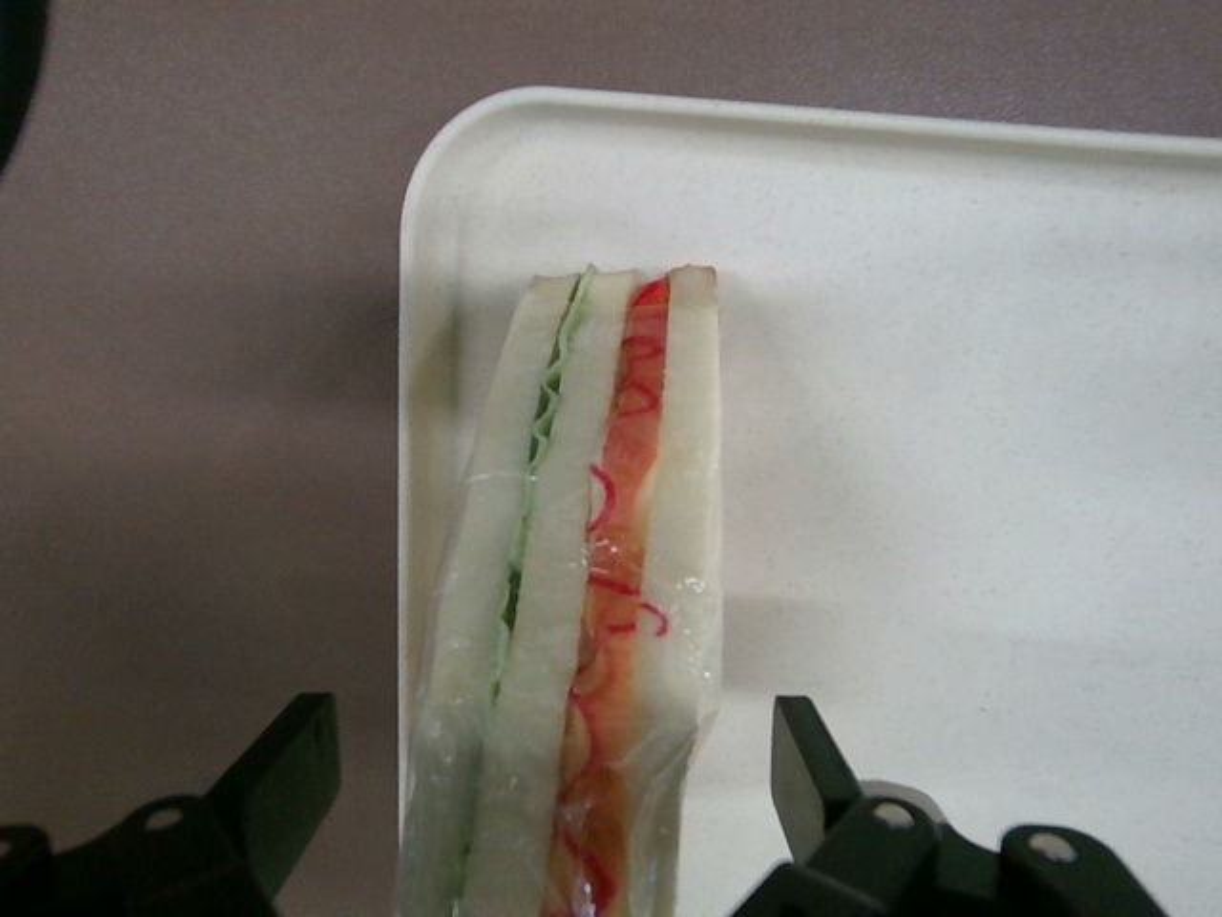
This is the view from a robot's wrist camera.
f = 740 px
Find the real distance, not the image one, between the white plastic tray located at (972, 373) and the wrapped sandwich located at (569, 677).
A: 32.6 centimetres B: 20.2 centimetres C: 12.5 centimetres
C: 12.5 centimetres
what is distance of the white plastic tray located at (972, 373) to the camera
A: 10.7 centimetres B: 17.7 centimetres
B: 17.7 centimetres
